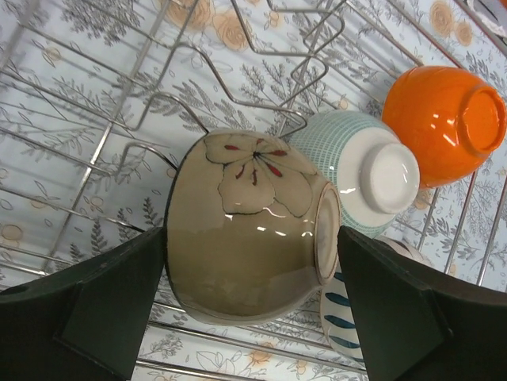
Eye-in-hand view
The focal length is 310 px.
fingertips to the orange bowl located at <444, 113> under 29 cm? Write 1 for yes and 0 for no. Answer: 1
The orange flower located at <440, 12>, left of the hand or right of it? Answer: right
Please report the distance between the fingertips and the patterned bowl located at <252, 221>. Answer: 2.0 cm
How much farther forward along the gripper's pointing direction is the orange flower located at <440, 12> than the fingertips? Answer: 29.8 cm
